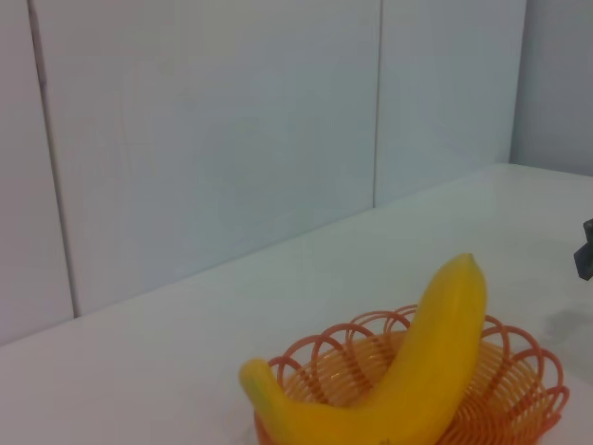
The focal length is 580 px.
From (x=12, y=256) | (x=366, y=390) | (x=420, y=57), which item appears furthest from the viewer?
(x=420, y=57)

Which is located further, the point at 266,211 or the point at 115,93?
the point at 266,211

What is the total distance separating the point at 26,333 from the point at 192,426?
0.556ft

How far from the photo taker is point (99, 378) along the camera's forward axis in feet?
1.239

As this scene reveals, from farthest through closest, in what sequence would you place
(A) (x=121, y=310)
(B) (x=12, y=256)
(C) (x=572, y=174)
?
(C) (x=572, y=174) > (A) (x=121, y=310) > (B) (x=12, y=256)

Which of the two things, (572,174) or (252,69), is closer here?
(252,69)

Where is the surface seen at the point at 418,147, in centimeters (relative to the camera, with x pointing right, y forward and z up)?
(15.6, 74.1, 9.6)

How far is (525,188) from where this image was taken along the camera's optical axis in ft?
2.595

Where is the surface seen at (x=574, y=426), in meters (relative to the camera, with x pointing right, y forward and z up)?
(0.157, 0.332, -0.116)

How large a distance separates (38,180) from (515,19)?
0.707m

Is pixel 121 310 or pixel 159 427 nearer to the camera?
pixel 159 427

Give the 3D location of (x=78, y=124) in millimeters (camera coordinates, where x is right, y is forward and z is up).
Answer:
(-154, 411, 69)

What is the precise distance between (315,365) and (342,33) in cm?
37.5

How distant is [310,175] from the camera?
60.5 cm

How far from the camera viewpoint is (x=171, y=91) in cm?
45.8

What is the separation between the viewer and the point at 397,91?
2.217 feet

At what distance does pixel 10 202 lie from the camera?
1.284 feet

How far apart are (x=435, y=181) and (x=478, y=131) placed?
117 millimetres

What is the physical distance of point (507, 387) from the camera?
13.19 inches

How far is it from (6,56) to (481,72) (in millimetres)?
627

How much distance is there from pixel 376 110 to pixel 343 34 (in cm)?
10.4

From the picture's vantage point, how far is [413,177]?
0.751m

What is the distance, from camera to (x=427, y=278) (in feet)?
1.699
